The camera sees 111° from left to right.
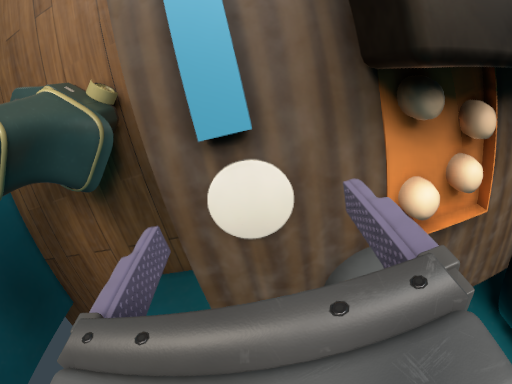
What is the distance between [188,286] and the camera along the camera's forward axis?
1.275 metres

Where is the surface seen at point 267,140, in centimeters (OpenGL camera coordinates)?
(1.4, 6.1, -31.0)

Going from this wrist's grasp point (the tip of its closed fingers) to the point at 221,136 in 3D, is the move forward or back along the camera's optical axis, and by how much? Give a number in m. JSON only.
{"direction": "forward", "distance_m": 0.154}

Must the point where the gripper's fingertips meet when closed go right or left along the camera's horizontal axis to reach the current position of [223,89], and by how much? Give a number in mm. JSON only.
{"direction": "left", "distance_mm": 31}

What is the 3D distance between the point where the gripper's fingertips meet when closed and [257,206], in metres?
0.185

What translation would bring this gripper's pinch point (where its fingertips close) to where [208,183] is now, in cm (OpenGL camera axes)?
(-5.7, 2.7, -17.7)

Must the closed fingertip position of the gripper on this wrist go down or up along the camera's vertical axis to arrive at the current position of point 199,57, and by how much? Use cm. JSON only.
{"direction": "up", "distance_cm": 15.5}

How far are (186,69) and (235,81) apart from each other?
0.176 feet

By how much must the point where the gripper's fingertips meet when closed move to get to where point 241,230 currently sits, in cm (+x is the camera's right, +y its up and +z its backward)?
(-1.7, -3.5, -19.8)

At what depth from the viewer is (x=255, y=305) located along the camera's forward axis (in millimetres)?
62

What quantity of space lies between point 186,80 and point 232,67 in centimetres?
5.0

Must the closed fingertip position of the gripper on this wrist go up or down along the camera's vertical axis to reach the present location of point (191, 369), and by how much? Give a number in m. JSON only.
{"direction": "down", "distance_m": 0.023}

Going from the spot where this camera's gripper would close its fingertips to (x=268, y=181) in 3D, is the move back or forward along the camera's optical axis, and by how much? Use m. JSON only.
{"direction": "forward", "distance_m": 0.172}

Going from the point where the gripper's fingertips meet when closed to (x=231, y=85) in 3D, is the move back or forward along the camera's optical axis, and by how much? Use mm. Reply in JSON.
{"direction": "forward", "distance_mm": 108}

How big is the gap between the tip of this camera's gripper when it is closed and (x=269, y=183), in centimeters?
17.6

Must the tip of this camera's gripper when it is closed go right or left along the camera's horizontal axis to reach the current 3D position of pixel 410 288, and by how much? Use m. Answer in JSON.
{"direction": "right", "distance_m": 0.039}

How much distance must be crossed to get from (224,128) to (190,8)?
13.8 cm

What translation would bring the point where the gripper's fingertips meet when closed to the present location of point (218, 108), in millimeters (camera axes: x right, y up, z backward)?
(-37, 104, -117)

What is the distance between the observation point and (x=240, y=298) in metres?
0.409

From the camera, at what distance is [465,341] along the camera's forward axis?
0.111 feet
